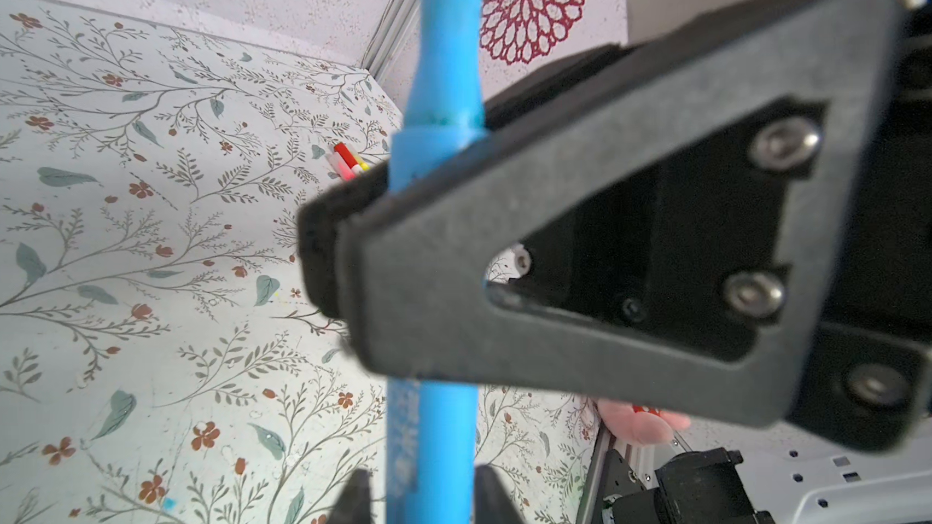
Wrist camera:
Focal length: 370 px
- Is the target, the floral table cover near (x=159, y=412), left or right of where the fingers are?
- Left.
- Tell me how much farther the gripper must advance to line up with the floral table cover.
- 4.4 inches.
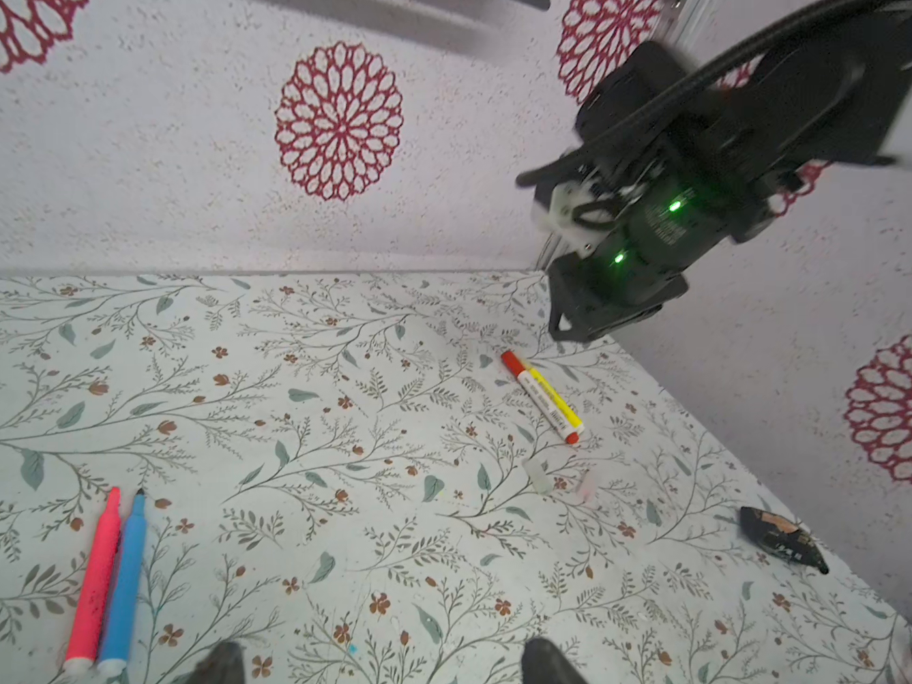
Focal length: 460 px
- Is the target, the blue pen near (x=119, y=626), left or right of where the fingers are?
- Left.
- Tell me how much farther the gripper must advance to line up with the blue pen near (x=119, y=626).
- 5.5 inches.
